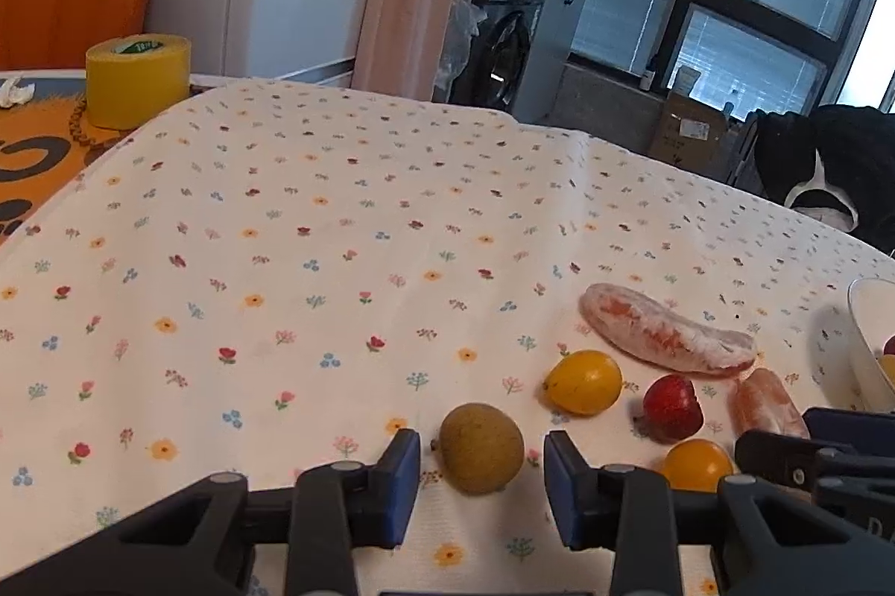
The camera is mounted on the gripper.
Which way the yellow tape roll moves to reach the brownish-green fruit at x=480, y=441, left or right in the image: right.
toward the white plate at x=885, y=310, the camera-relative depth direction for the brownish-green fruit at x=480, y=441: farther
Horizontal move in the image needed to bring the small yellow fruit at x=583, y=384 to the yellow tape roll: left.
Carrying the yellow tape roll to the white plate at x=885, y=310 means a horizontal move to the right in the frame.
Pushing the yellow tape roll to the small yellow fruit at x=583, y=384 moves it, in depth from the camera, closer
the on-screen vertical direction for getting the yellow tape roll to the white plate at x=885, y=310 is down
